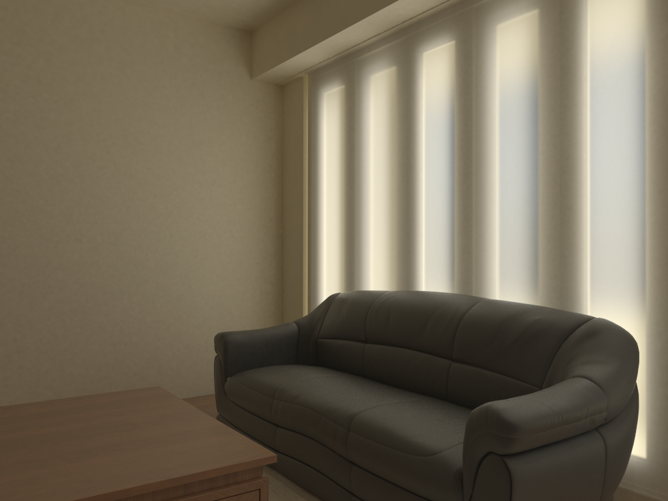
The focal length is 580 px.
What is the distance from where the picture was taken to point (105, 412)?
2375 mm

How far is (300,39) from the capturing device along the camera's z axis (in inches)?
167

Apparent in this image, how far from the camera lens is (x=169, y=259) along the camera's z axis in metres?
4.47

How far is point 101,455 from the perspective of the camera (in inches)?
73.8

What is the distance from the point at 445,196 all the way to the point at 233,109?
2.19 m

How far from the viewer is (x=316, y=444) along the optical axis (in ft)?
8.78

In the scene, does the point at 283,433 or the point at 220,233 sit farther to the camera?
the point at 220,233

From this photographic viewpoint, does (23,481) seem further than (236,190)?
No

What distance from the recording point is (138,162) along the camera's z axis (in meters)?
4.34

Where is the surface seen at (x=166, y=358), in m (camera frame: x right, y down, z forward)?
(-1.29, 0.83, 4.45)

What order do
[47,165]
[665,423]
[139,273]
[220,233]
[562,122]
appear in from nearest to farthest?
[665,423] → [562,122] → [47,165] → [139,273] → [220,233]

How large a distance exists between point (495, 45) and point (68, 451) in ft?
9.07

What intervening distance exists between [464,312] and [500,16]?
159 centimetres

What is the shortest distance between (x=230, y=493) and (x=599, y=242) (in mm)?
1908

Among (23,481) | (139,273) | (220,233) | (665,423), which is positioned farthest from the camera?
(220,233)

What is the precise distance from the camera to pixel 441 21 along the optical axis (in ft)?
11.3

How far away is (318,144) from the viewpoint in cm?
454

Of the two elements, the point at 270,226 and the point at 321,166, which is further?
the point at 270,226

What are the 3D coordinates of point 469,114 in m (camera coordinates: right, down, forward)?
(0.76, -0.77, 3.27)

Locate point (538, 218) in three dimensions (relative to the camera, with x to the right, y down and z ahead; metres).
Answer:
(1.02, -0.16, 2.89)

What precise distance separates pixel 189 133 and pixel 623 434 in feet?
12.0

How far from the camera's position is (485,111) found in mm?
3176

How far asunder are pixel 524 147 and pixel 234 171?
2565 mm
